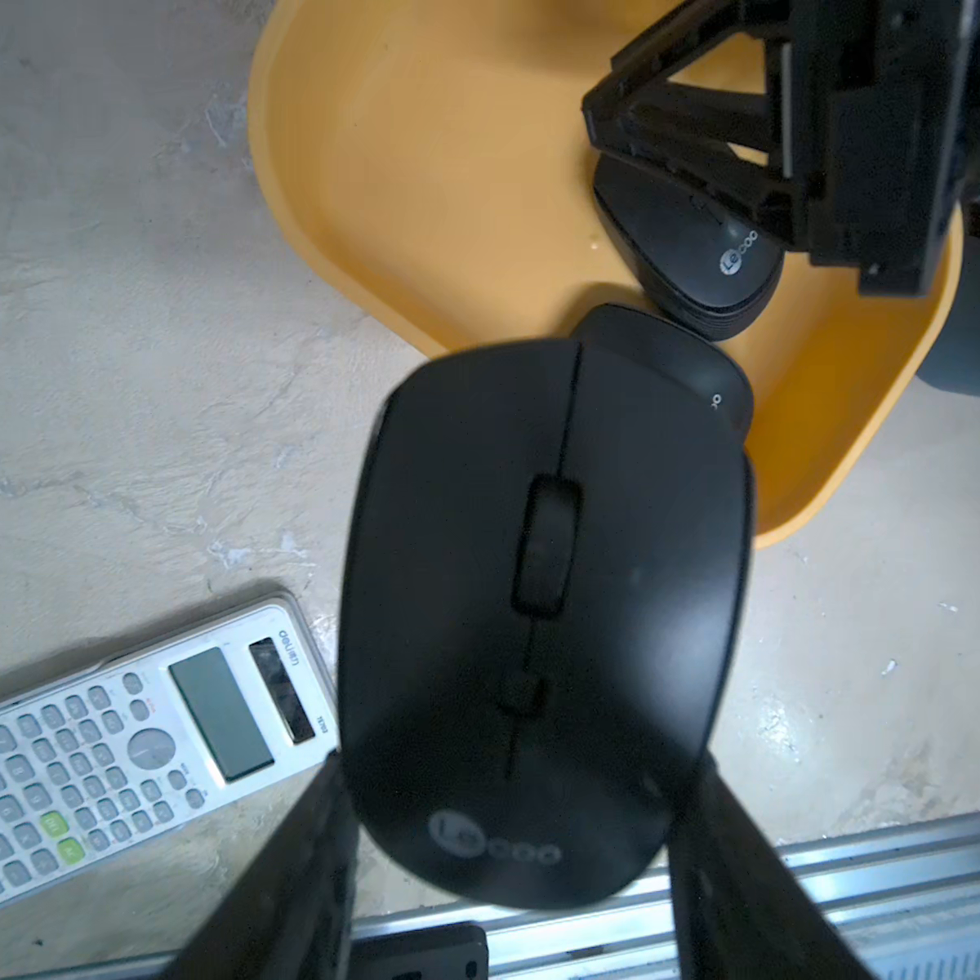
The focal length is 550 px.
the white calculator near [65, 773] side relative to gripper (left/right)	left
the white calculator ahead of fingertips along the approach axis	9 centimeters
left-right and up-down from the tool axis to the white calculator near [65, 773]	left 19 centimeters and down 12 centimeters
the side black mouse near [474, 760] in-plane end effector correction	left 1 centimeter / up 2 centimeters
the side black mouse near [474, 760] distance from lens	8 centimeters
